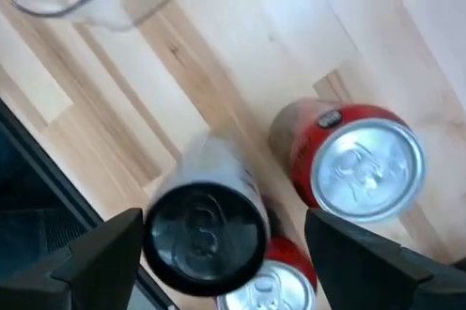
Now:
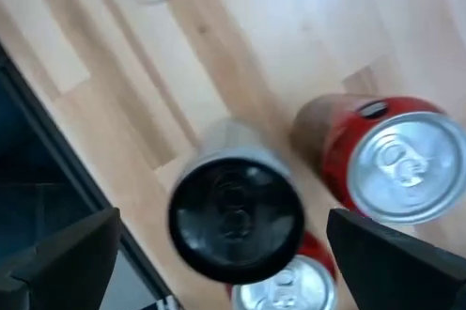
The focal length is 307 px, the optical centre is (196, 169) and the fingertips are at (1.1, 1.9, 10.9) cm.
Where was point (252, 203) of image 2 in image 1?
[219, 222]
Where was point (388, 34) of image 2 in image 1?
[351, 38]
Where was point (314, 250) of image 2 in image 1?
[289, 255]
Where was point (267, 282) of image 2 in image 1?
[247, 289]
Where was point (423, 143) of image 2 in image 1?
[379, 147]
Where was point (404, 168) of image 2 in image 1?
[363, 172]
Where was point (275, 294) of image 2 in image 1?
[258, 300]
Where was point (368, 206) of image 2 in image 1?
[333, 209]
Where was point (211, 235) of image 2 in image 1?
[184, 253]
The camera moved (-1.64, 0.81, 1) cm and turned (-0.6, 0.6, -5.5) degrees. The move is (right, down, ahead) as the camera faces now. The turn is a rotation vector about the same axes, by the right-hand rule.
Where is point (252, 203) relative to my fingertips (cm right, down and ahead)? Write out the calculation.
Same point in image 1: (219, 222)
Lens distortion: small
Without the rotation = (219, 222) rotated by (0.6, -0.6, 5.5) degrees = (211, 220)
Parallax in x = 211 - 252 = -41 px
Pixels from centre = 211 - 196 = 15 px
Depth = (focal length × move right - pixels from centre × move ahead) / parallax = (307 × (-1.64) - 15 × 1) / (-41) = (-503.48 - 15) / (-41) = -518.48 / (-41) = 12.6 cm
Right of the camera = (x - centre x) × depth / focal length = (252 - 196) × 12.6 / 307 = 2.3 cm
Down from the camera = (y - centre y) × depth / focal length = (203 - 169) × 12.6 / 307 = 1.4 cm
Offset = (right, down, depth) - fingertips = (2.3, 1.4, 12.6) - (1.1, 1.9, 10.9) = (1.2, -0.5, 1.7) cm
Between the fingers? no
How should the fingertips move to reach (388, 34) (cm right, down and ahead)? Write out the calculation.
Same point in image 1: (351, 38)
Lens distortion: small
Without the rotation = (351, 38) rotated by (0.6, -0.6, 5.5) degrees = (360, 50)
Parallax in x = 360 - 388 = -28 px
Pixels from centre = 360 - 196 = 164 px
Depth = (focal length × move right - pixels from centre × move ahead) / parallax = (307 × (-1.64) - 164 × 1) / (-28) = (-503.48 - 164) / (-28) = -667.48 / (-28) = 23.8 cm
Right of the camera ≈ 15.1 cm
Down from the camera ≈ -10.7 cm
Offset = (right, down, depth) - fingertips = (15.1, -10.7, 23.8) - (1.1, 1.9, 10.9) = (14.0, -12.6, 12.9) cm
Between the fingers? no
